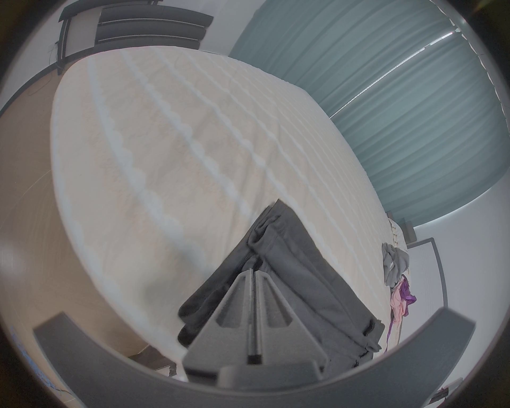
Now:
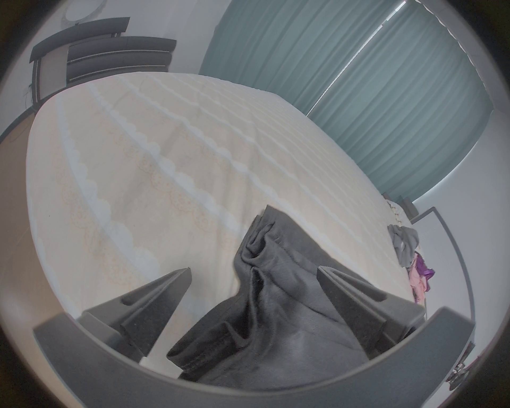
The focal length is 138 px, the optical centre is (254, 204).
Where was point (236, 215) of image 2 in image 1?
[249, 202]
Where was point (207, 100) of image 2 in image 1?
[238, 88]
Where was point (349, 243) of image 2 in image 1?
[340, 248]
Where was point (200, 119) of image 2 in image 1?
[230, 108]
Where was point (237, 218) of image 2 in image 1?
[250, 205]
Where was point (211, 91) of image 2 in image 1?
[243, 79]
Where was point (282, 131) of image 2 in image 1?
[302, 131]
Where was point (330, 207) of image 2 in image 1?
[330, 212]
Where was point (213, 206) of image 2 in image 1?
[232, 191]
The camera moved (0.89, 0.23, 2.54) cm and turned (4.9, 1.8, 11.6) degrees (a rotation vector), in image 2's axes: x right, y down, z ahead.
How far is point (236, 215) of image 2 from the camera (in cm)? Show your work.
Match in image 1: (249, 202)
Lens distortion: small
Without the rotation = (249, 202) rotated by (-4.9, -1.8, -11.6) degrees = (246, 215)
Shift in x = 246 - 236 = 10 px
Pixels from centre = 246 - 254 = -8 px
Depth = (focal length * move right - pixels from centre * move ahead) / shift = (138 * 0.89 - (-8) * 2.54) / 10 = (122.82 - (-20.32)) / 10 = 143.14 / 10 = 14.3 cm
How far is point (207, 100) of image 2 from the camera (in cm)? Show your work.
Match in image 1: (238, 88)
Lens distortion: too large to triangulate
Depth by eye ~ 26.5 cm
